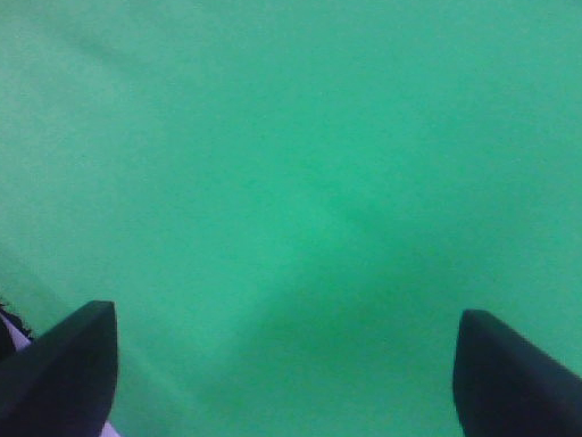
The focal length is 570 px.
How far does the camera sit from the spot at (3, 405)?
8 cm

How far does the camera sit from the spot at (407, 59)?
30 cm

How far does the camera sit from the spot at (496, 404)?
10 cm

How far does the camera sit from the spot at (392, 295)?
30 cm

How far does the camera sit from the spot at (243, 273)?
29 cm

